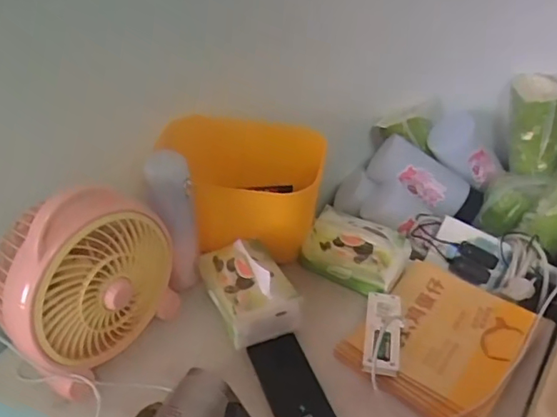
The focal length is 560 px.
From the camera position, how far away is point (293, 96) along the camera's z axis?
100.7 cm

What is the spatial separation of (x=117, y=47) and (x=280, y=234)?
1.623ft

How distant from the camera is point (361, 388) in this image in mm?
685

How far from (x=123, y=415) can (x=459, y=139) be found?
671 mm

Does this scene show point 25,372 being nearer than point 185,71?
Yes

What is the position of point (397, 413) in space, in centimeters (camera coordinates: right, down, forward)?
(14.0, 24.1, 65.9)

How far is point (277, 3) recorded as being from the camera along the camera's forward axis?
0.759 metres

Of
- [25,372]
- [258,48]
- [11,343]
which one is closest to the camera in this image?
[11,343]

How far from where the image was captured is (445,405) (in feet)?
2.165

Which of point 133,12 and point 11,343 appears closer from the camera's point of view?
point 11,343

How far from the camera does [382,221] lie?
33.58 inches

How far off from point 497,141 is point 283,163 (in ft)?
1.187

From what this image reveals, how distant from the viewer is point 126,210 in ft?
2.147

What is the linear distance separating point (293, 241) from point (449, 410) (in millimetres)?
318

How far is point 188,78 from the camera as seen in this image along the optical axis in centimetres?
103.0

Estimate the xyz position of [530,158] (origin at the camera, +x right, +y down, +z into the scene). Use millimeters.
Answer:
(422, -84, 936)

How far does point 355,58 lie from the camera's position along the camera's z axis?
0.862m

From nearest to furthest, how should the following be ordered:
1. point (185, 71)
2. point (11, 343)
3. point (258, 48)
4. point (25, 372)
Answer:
1. point (11, 343)
2. point (25, 372)
3. point (258, 48)
4. point (185, 71)

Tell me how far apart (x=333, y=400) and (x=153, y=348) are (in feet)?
0.794

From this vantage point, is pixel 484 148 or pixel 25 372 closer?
pixel 25 372

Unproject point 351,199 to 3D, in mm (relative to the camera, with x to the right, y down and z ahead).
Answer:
(132, -16, 1005)

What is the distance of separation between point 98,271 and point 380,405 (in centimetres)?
36.3

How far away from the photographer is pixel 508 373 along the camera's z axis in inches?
26.87
